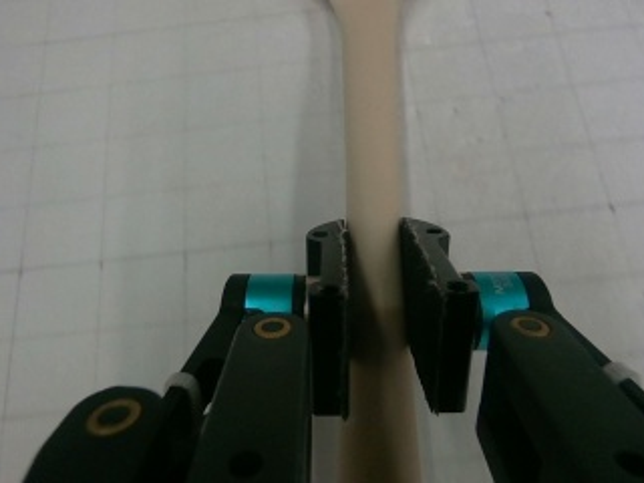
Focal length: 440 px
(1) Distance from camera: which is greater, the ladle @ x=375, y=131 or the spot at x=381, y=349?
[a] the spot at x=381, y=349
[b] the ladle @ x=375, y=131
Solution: b
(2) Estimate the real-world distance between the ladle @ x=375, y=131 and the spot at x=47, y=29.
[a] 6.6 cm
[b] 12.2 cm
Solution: b
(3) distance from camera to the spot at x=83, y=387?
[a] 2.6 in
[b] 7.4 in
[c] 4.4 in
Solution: c
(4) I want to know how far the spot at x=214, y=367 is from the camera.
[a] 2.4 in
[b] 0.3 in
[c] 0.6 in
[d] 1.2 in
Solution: a
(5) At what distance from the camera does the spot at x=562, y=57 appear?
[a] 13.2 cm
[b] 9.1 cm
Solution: a
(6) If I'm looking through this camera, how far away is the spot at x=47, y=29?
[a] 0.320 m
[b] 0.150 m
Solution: b
